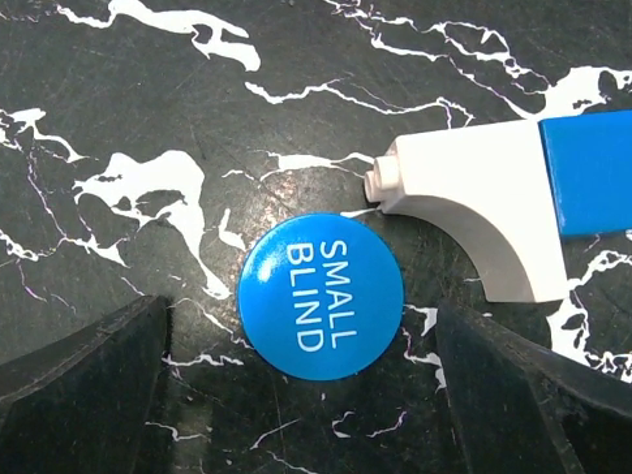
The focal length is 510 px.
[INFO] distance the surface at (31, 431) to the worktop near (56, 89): 12 cm
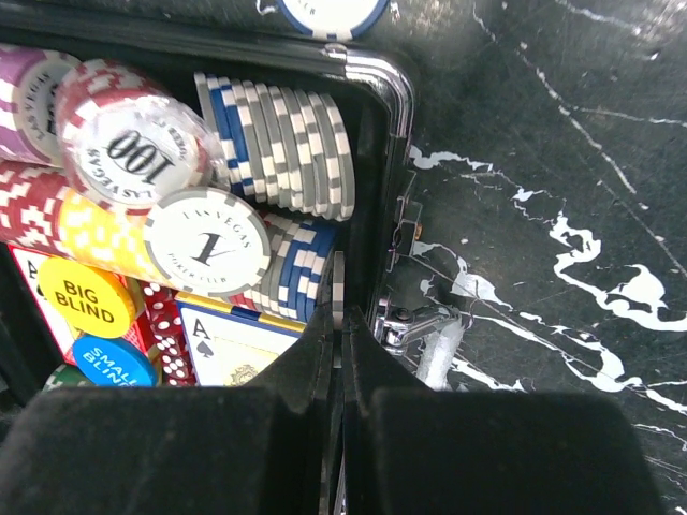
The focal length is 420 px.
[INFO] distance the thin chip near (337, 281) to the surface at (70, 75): 11 cm
